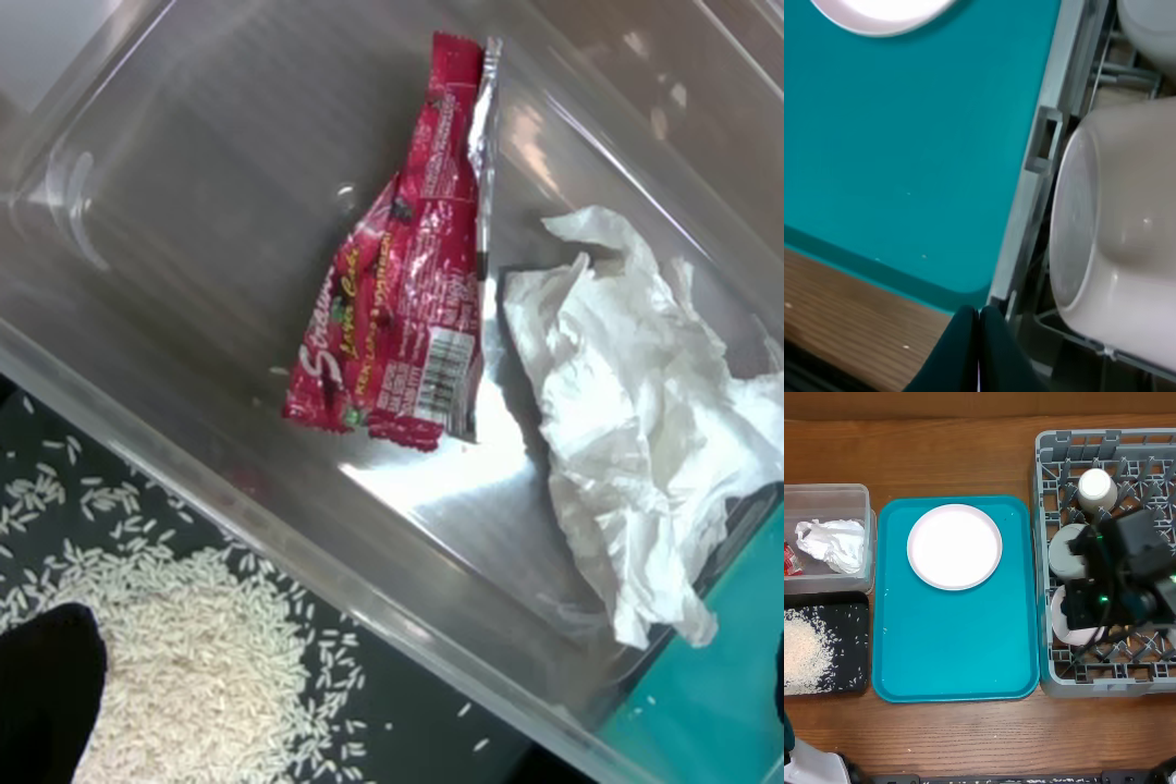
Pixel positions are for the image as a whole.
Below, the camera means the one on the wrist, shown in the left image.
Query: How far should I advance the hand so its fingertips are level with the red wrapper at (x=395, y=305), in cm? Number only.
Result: 16.6
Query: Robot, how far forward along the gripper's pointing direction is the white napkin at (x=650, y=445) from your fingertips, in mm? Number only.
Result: 154
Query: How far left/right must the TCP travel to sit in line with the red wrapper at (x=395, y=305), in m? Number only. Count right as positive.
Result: -0.018
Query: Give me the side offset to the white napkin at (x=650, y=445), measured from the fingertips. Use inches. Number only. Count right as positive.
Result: 2.9
